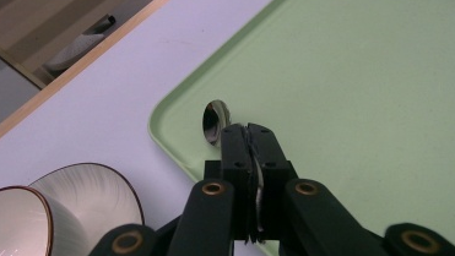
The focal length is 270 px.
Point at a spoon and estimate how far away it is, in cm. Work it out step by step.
Location: (215, 121)
Opposite edges: (216, 99), (216, 146)
Span in the image = 146 - 99 = 47 px
Physical span: about 3.7 cm
Depth = focal length * physical span / span in the image = 270 * 3.7 / 47 = 21.3 cm
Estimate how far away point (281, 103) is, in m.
0.222
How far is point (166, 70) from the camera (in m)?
0.315
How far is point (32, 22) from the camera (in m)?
1.146
